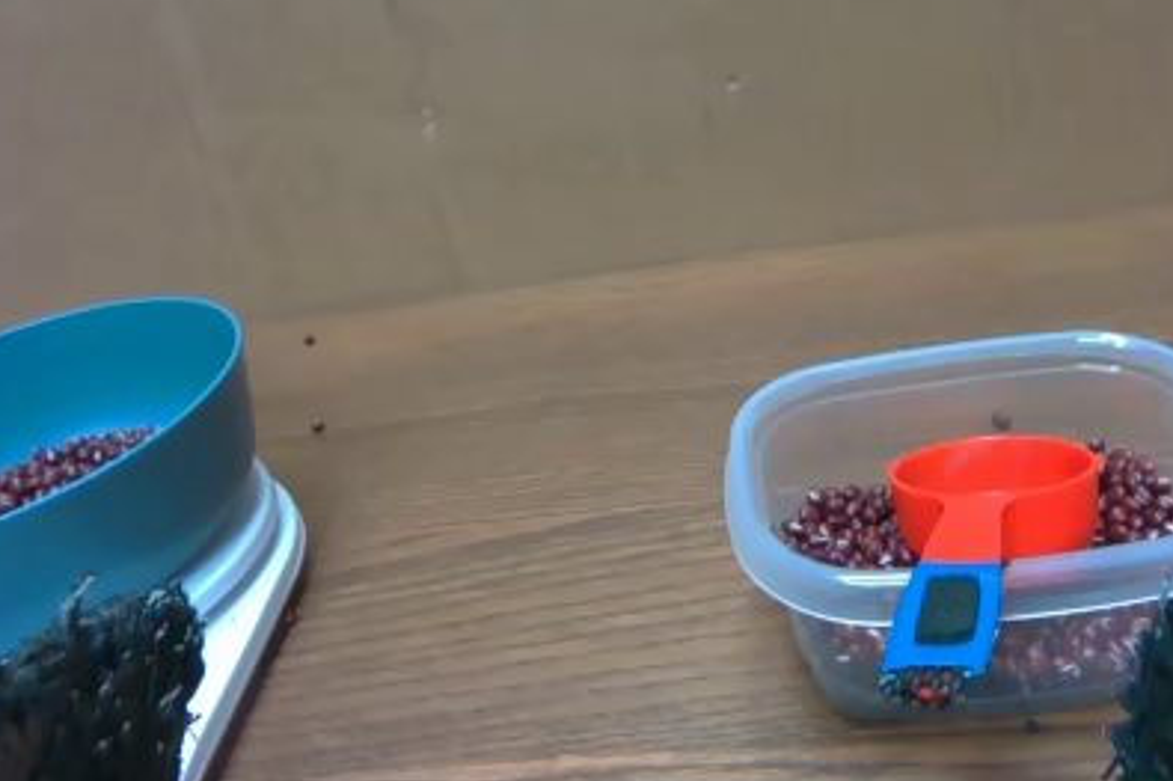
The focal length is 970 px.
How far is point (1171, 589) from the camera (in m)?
0.242
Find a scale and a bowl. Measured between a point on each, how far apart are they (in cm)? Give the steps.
Scale: at (244, 577), depth ≈ 36.0 cm
Bowl: at (1082, 384), depth ≈ 33.7 cm
Difference in the image plane ≈ 31.3 cm
Depth difference = 36.0 − 33.7 = 2.3 cm
Total distance = √(difference in the image plane² + depth difference²) = √(31.3² + 2.3²) = 31.4 cm
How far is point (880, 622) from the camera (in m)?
0.249
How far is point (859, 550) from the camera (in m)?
0.319
